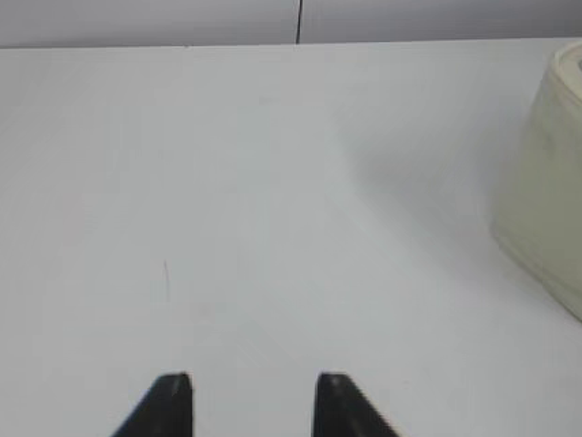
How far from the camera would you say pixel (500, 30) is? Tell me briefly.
Pixel (500, 30) is at a depth of 30.0 inches.
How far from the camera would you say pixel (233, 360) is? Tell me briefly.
Pixel (233, 360) is at a depth of 16.4 inches.
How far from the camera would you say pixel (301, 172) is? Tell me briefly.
Pixel (301, 172) is at a depth of 21.6 inches.
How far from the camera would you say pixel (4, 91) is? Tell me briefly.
Pixel (4, 91) is at a depth of 24.0 inches.
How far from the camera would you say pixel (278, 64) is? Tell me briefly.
Pixel (278, 64) is at a depth of 26.1 inches.
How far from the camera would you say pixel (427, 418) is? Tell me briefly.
Pixel (427, 418) is at a depth of 15.6 inches.
